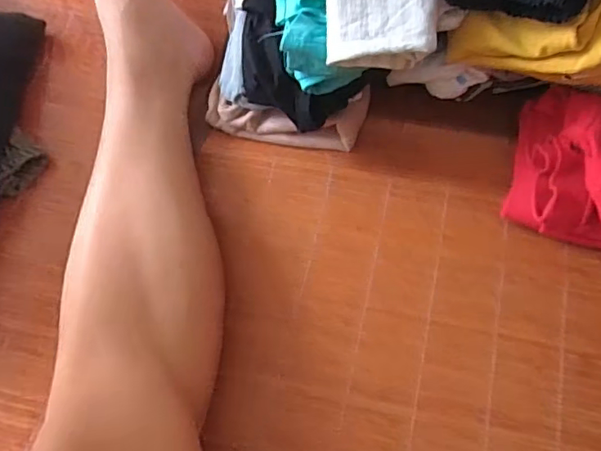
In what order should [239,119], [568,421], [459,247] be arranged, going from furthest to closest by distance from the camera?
1. [239,119]
2. [459,247]
3. [568,421]

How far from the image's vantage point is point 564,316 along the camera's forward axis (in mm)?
490

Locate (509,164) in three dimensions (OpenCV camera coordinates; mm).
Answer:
(216, -63, 538)

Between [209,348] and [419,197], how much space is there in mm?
248

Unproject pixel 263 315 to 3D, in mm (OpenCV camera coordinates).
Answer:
(-31, 80, 505)

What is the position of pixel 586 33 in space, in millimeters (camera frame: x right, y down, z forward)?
(230, -154, 405)

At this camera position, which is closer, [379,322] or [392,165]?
[379,322]

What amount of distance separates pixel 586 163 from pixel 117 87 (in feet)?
1.507

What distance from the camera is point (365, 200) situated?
0.546 m

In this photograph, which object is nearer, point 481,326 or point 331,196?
point 481,326

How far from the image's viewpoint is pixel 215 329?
0.463 metres

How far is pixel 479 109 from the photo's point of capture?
55.7cm

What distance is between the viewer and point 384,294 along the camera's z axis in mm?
510

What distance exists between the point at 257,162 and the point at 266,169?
12 millimetres

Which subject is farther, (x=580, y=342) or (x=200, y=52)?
(x=200, y=52)

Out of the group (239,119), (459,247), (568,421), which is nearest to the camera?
(568,421)

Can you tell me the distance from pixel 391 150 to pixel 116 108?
282mm

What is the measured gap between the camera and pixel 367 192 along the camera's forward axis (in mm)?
549

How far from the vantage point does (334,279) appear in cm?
52.0

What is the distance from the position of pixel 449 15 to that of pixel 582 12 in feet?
0.350

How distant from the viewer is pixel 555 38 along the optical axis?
0.411 metres

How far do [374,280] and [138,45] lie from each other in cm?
33.6

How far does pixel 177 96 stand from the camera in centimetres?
57.2
